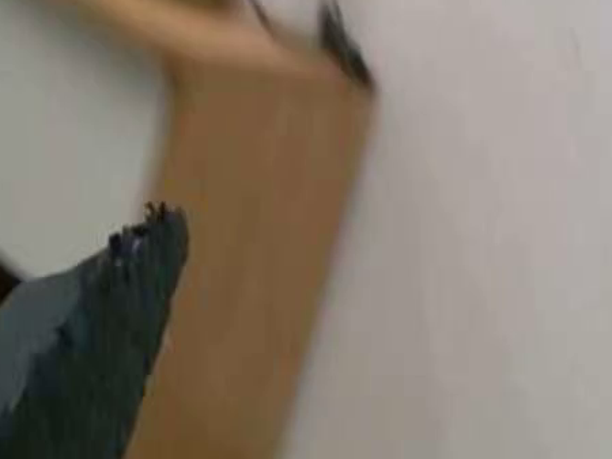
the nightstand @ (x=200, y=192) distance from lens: 50.3 centimeters.
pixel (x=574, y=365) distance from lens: 63.7 centimeters.
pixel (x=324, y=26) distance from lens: 72.5 centimeters.
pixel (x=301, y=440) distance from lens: 78.5 centimeters.
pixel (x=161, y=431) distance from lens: 56.5 centimeters.
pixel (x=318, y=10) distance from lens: 73.4 centimeters.
